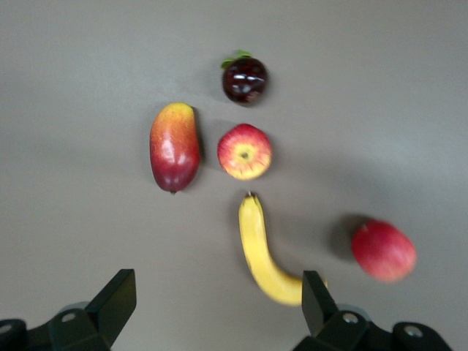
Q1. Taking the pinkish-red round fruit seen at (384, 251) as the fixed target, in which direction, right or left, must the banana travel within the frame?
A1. Right

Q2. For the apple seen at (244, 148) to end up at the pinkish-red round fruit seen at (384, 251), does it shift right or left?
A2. Right

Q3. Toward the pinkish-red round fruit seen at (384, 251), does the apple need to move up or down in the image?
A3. Down

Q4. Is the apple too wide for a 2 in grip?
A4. Yes

